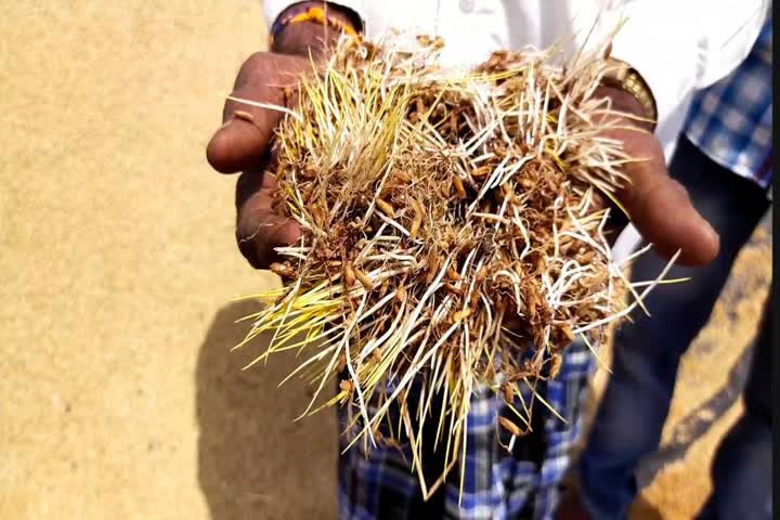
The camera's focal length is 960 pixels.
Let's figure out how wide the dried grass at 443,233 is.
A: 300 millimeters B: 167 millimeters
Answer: B
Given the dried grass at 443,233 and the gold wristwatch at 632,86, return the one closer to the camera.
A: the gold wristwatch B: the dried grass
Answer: B
